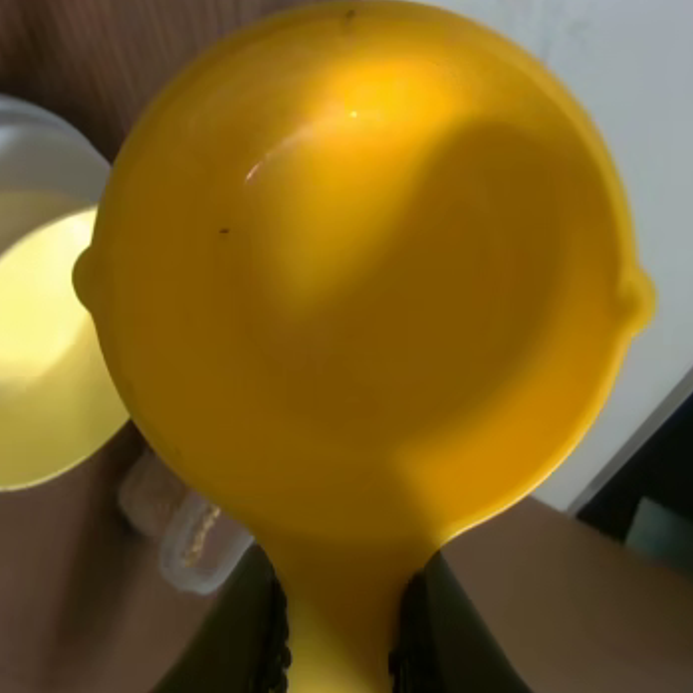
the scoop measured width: 7.0 cm
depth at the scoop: 9.6 cm
